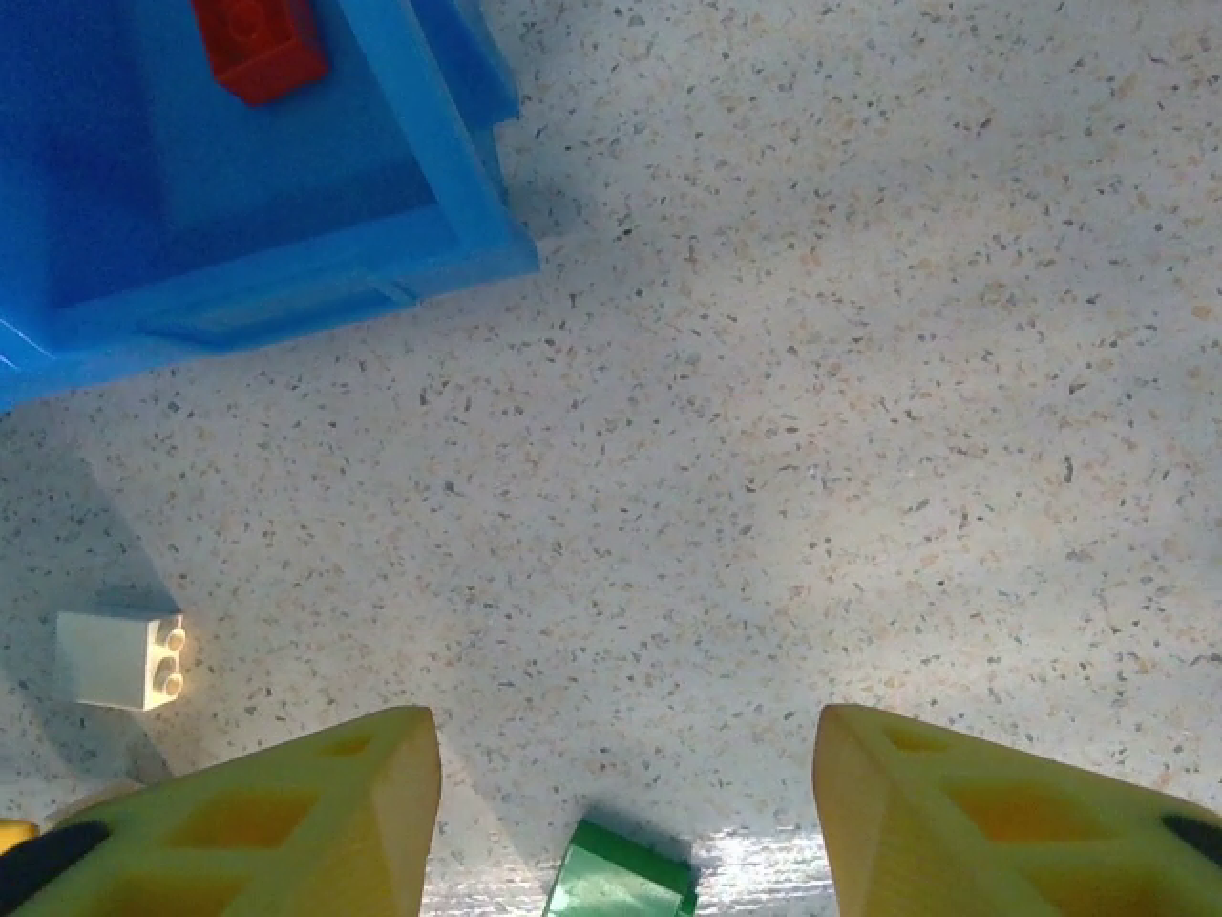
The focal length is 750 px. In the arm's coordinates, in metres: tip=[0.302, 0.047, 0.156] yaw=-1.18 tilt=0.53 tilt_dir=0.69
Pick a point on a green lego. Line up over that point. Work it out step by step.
Green lego: at (608, 877)
Going straight down, the gripper lands at: (703, 596)
Offset right in the picture ≈ -0.029 m
Offset up in the picture ≈ -0.084 m
Picture right, in the arm's axes = (cos(yaw), sin(yaw)) = (cos(-1.18), sin(-1.18)) = (0.381, -0.925)
Picture up, in the arm's axes = (-sin(yaw), cos(yaw)) = (0.925, 0.381)
Move = offset right · picture right + offset up · picture up = -0.029 · (0.381, -0.925) + (-0.084) · (0.925, 0.381) = (-0.089, -0.005) m
Goal = tip + move = (0.302, 0.047) + (-0.089, -0.005) = (0.213, 0.042) m
Length of the move = √((-0.089)² + (-0.005)²) = 0.089 m
Lined up already (within 0.02 m)? 0.089 ≥ 0.02, so no
